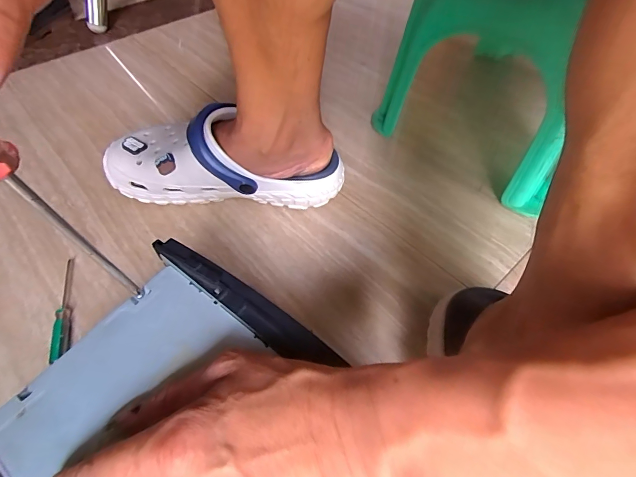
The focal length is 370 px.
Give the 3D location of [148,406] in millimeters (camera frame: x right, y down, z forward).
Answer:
(-87, 85, 182)

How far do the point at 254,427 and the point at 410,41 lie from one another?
480mm

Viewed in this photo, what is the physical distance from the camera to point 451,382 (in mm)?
141

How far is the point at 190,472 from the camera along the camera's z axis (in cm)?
13.4

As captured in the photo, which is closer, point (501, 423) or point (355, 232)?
point (501, 423)

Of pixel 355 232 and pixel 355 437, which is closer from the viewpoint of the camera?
pixel 355 437

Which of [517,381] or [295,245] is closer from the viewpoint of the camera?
[517,381]

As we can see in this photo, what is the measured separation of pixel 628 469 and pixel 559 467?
0.056 feet

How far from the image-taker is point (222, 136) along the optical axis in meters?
0.379

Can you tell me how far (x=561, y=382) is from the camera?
124 millimetres

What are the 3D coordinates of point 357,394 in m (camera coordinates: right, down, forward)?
(0.016, 0.066, 0.156)

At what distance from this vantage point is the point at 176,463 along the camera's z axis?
13.4 centimetres

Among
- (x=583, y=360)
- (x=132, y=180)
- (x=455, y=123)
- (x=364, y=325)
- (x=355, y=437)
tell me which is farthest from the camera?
(x=455, y=123)

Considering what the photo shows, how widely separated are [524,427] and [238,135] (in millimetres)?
319

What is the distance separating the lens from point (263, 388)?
16.1 centimetres

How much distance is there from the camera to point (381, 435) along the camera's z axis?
0.143 metres

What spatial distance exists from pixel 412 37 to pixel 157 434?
1.622 feet

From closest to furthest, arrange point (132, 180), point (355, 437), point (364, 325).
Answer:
1. point (355, 437)
2. point (364, 325)
3. point (132, 180)

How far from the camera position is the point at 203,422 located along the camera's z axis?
144mm

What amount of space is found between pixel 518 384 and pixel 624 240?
0.065 meters

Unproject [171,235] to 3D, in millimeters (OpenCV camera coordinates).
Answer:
(-173, -4, 418)

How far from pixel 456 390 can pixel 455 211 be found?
356 mm

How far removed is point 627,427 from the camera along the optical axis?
0.375ft
